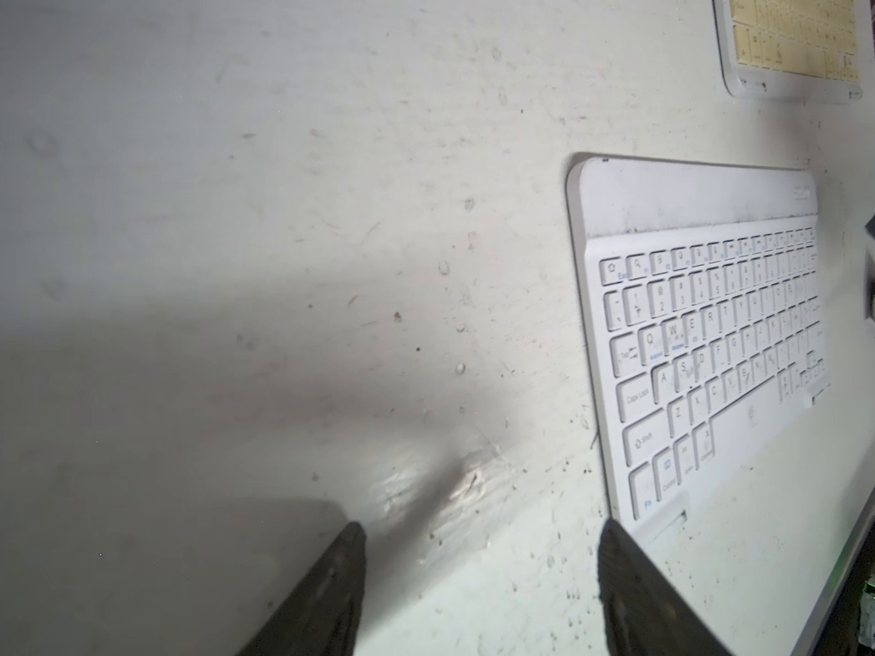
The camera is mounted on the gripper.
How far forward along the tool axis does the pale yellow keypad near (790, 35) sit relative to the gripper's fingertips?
23.8 centimeters forward.
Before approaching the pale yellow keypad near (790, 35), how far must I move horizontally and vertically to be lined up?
Roughly 20.6 centimeters right and 13.8 centimeters up.
